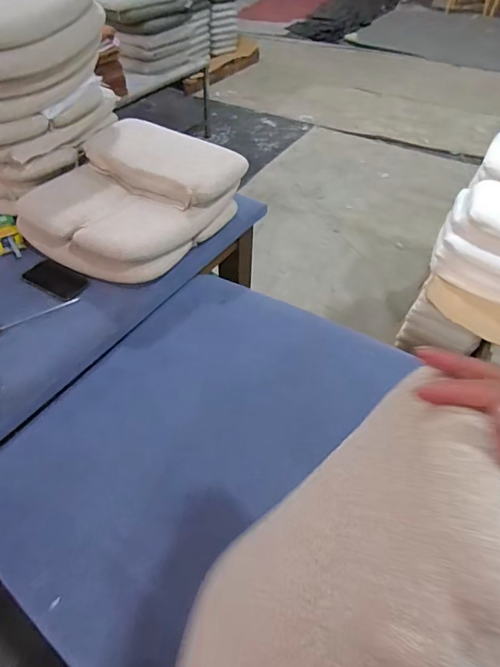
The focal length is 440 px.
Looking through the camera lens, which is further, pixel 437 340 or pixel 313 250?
pixel 313 250

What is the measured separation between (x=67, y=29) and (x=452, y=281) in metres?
1.160

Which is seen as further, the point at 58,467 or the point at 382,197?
the point at 382,197

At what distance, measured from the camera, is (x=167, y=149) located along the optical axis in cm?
108.5

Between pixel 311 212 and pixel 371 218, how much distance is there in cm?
38.4

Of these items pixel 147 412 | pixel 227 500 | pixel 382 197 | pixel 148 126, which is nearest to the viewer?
pixel 227 500

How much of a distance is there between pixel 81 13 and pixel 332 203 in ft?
6.132

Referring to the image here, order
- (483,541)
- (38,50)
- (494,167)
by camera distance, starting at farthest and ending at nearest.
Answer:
(494,167) > (38,50) > (483,541)

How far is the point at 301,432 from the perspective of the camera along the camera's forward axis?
82.3 cm

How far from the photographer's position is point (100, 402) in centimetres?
83.3

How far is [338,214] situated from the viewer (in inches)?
103.45

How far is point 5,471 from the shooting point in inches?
30.12

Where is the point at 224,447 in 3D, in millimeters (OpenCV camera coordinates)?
(-47, 205, 806)

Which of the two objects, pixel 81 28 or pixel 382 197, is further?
pixel 382 197

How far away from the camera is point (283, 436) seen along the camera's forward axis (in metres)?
0.821

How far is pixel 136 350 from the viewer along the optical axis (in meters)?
0.912

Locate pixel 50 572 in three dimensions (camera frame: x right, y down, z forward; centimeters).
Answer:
(-30.1, 36.0, 66.7)

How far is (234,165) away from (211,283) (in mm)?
292

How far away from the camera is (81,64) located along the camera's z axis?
1.059 meters

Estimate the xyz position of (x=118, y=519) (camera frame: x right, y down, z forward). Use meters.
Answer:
(-0.214, 0.300, 0.717)

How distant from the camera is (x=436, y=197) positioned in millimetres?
2542

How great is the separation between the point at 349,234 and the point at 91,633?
230.4 centimetres

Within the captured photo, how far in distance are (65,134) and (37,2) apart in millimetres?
285
